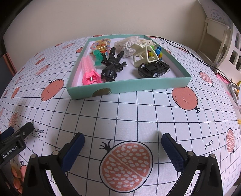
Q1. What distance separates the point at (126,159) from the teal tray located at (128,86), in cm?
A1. 10.3 centimetres

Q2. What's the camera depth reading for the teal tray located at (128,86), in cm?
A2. 14.1 centimetres

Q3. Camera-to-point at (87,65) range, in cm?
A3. 16.4 centimetres

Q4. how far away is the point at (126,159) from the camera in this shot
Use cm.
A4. 9.8 centimetres

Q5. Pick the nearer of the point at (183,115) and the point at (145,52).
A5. The point at (183,115)

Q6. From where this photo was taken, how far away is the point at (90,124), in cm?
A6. 12.3 centimetres

